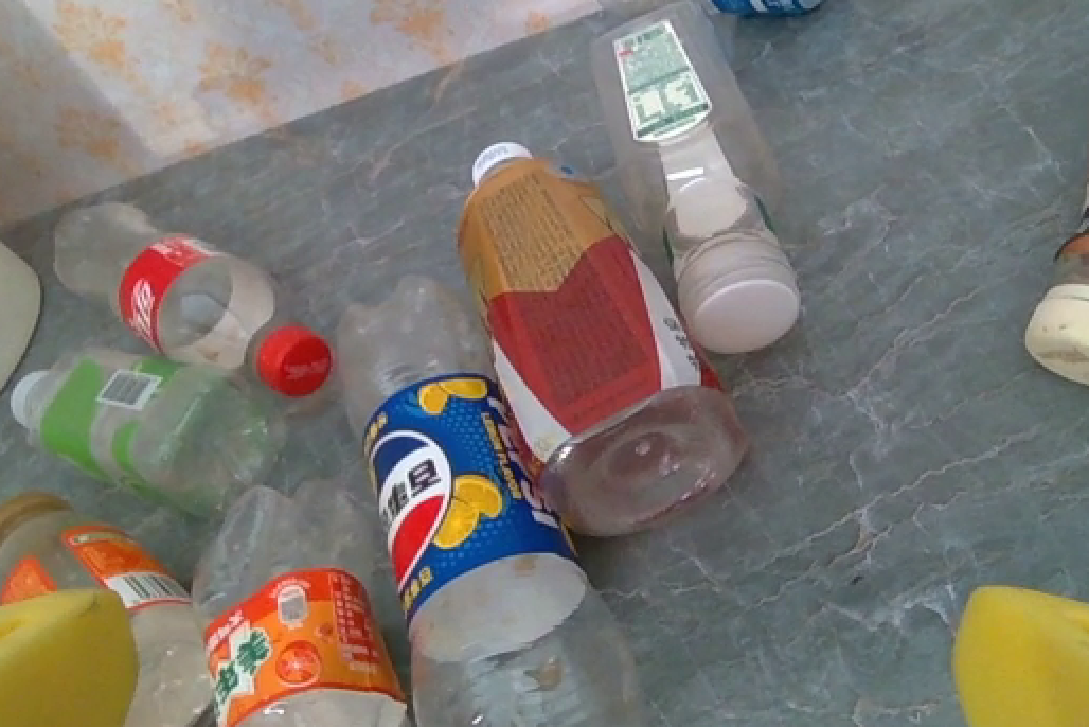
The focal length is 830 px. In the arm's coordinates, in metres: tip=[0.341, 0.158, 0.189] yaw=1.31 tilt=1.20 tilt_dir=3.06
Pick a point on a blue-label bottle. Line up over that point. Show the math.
Blue-label bottle: pixel (458, 513)
Where the gripper would land: below the image
Offset right in the image ≈ -0.080 m
Offset up in the image ≈ 0.083 m
Image right, in the arm's axes = (cos(yaw), sin(yaw)) = (cos(1.31), sin(1.31)) = (0.258, 0.966)
Image up, in the arm's axes = (-sin(yaw), cos(yaw)) = (-0.966, 0.258)
Move = offset right * image right + offset up * image up = -0.080 * (0.258, 0.966) + 0.083 * (-0.966, 0.258) = (-0.101, -0.056) m
New position = tip + move = (0.341, 0.158) + (-0.101, -0.056) = (0.240, 0.102) m
Distance to move = sqrt((-0.101)^2 + (-0.056)^2) = 0.115 m
Lined up to begin with (within 0.02 m)? 0.115 >= 0.02, so no
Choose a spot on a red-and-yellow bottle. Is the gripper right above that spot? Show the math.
Red-and-yellow bottle: pixel (585, 335)
Where the gripper would land: below the image
Offset right in the image ≈ -0.034 m
Offset up in the image ≈ 0.132 m
Image right, in the arm's axes = (cos(yaw), sin(yaw)) = (cos(1.31), sin(1.31)) = (0.258, 0.966)
Image up, in the arm's axes = (-sin(yaw), cos(yaw)) = (-0.966, 0.258)
Move = offset right * image right + offset up * image up = -0.034 * (0.258, 0.966) + 0.132 * (-0.966, 0.258) = (-0.136, 0.001) m
New position = tip + move = (0.341, 0.158) + (-0.136, 0.001) = (0.205, 0.159) m
Distance to move = sqrt((-0.136)^2 + 0.001^2) = 0.136 m
Lined up (within 0.02 m)? 0.136 >= 0.02, so no
